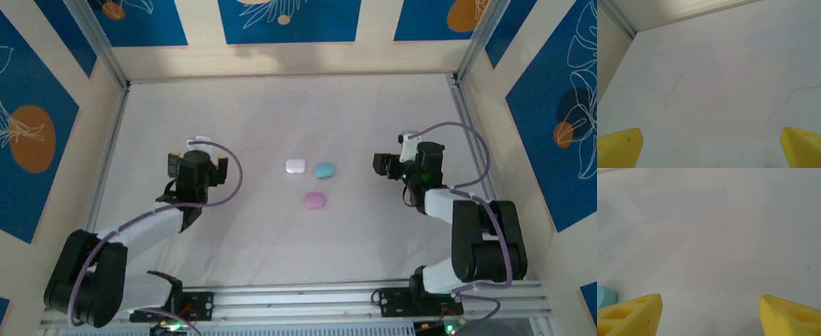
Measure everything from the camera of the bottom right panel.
Distance from the jaw tips to the teal case seen at (x=604, y=296) along the approach axis, in centimeters? No need to be exact. Return JSON. Answer: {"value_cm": 6}
How far is the teal case seen at (x=604, y=296) laterally from where the fingertips are, in centimeters? No need to be exact. Return JSON. Count left as positive. Answer: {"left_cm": 14}
